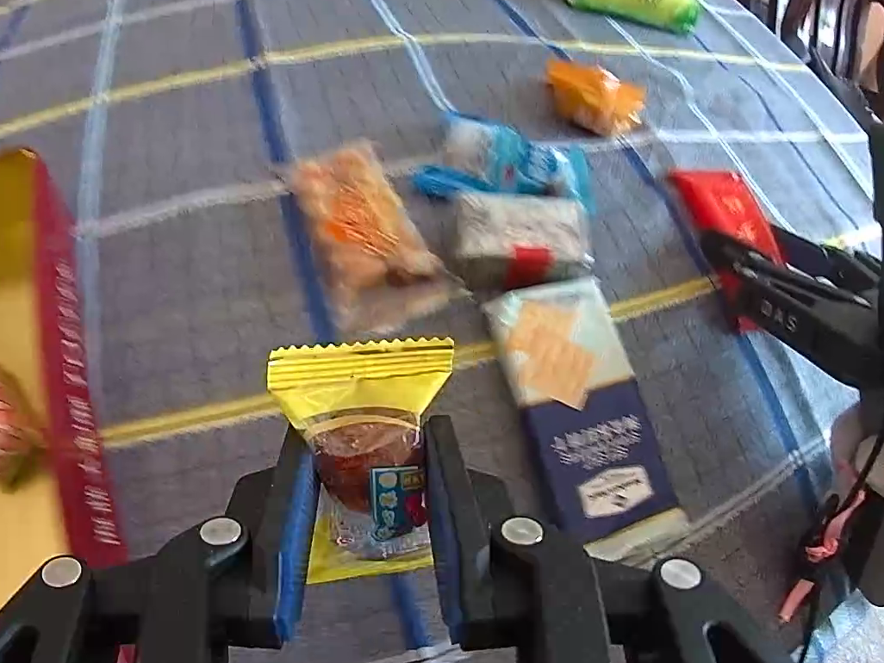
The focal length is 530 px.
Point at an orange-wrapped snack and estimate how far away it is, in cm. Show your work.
Pixel: (383, 273)
Edges: (318, 254), (411, 221)
Apparent size = √((411 - 318)² + (254 - 221)²) = 99 px
Actual size ≈ 4.2 cm
Distance from the camera = focal length · actual size / apparent size = 530 · 4.2 / 99 = 22.5 cm
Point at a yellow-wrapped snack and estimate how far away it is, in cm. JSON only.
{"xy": [355, 401], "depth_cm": 10.9}
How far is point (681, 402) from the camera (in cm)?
21.1
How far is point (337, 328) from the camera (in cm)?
22.0
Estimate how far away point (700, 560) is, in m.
0.174
